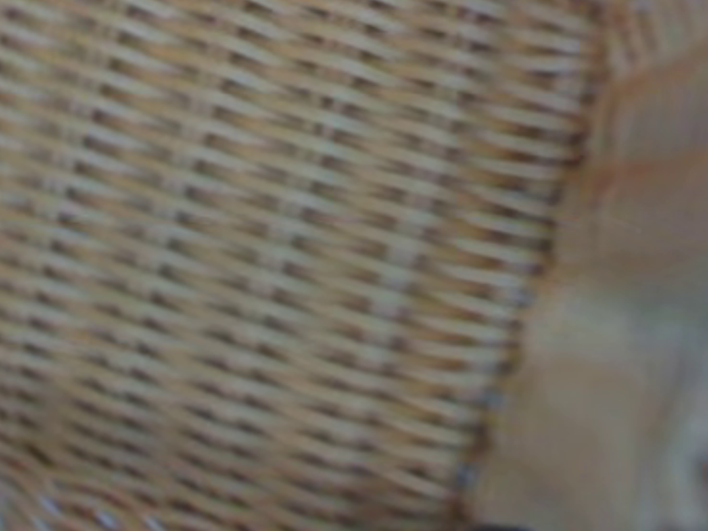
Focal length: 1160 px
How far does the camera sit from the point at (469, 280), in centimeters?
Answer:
23 centimeters.
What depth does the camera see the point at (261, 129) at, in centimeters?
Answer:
23 centimeters.
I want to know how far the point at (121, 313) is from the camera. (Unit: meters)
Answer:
0.24 meters.
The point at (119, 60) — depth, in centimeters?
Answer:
24 centimeters.
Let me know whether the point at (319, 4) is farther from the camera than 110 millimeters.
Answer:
Yes.
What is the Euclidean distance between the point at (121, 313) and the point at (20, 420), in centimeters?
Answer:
3 centimeters.
